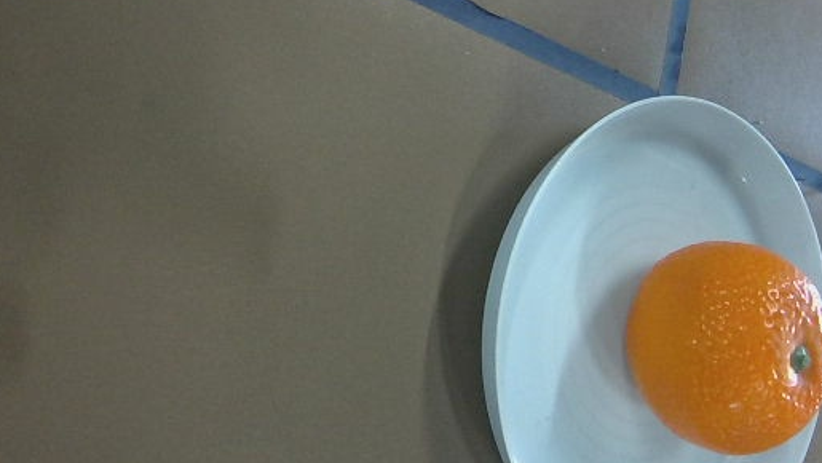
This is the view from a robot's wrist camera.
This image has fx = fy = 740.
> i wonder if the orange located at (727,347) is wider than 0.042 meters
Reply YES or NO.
YES
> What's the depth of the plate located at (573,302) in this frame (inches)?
11.1
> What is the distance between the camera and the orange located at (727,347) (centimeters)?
26.0
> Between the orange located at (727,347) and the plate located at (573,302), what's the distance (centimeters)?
5.5
